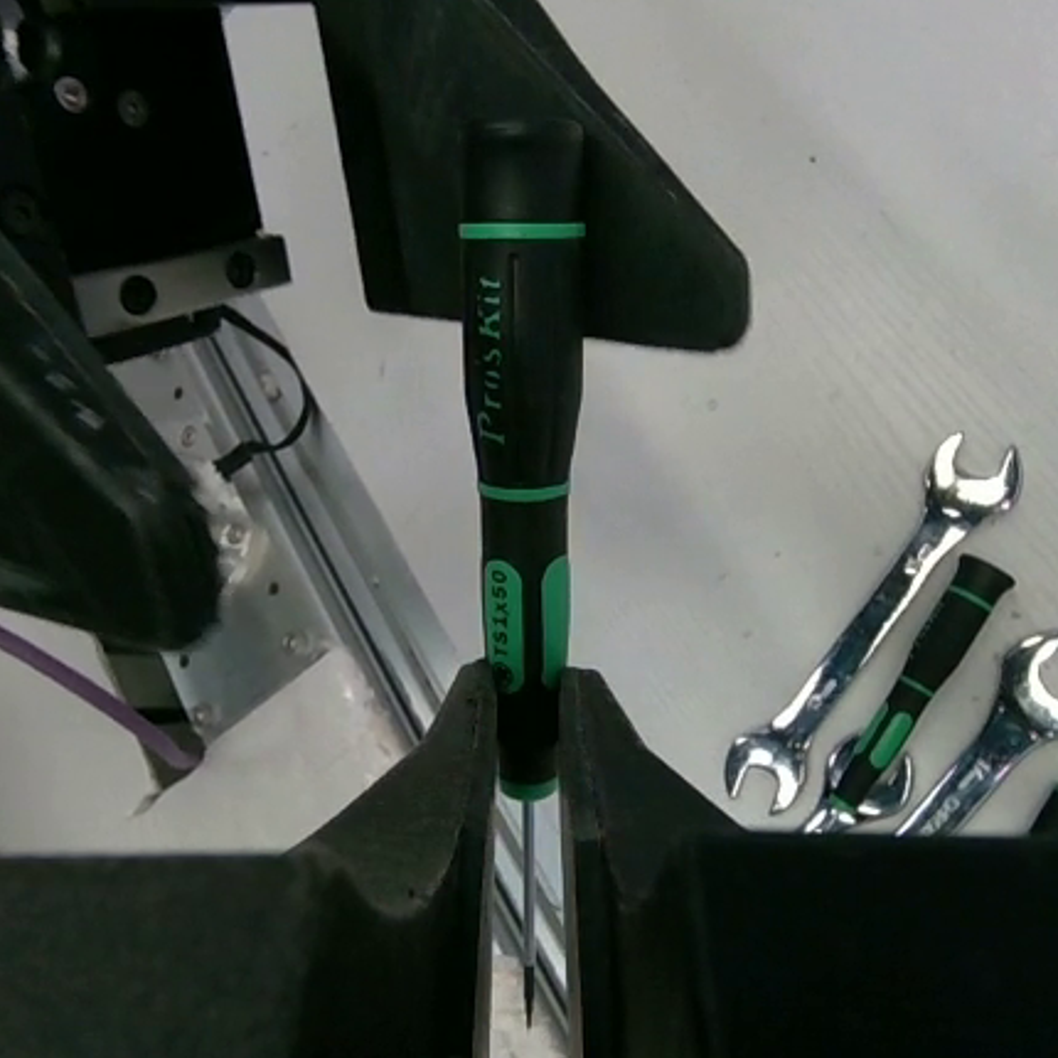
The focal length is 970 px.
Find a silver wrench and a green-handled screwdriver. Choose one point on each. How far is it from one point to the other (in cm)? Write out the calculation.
Silver wrench: pixel (960, 503), depth: about 34.1 cm
Green-handled screwdriver: pixel (522, 227), depth: about 12.3 cm
Gap across the image: about 15.3 cm
Depth gap = 34.1 - 12.3 = 21.8 cm
Total distance = sqrt(gap across the image^2 + depth gap^2) = sqrt(15.3^2 + 21.8^2) = 26.6 cm
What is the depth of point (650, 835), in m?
0.082
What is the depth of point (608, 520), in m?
0.394
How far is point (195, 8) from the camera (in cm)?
15.1
